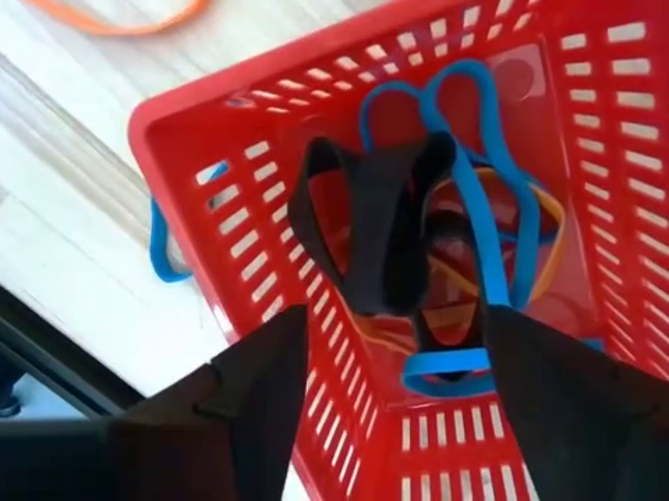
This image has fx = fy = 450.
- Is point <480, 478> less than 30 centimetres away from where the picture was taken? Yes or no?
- yes
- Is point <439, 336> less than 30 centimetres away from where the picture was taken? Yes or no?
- yes
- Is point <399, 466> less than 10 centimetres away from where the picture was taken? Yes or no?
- no
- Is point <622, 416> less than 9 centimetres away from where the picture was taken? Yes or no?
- yes
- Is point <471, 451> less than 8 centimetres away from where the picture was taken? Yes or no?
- no
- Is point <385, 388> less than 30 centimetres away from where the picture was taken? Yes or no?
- yes
